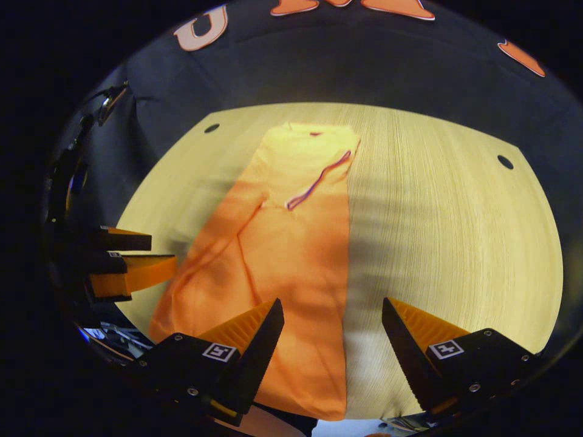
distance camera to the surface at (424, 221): 21.9 cm
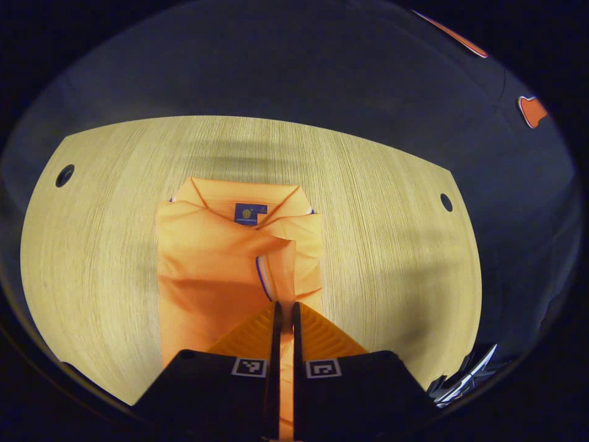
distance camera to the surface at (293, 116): 31.6 cm
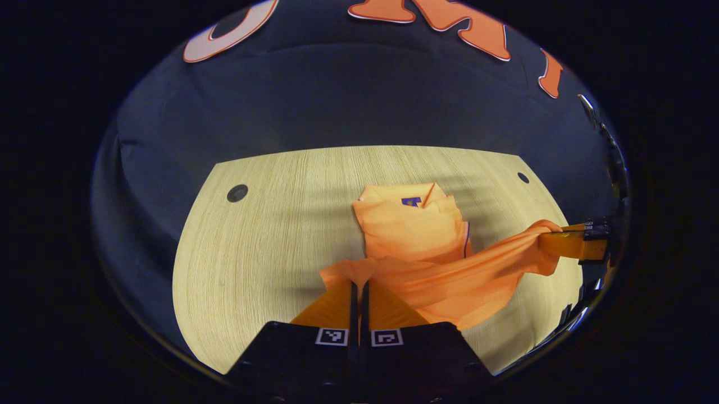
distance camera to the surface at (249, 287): 22.2 cm
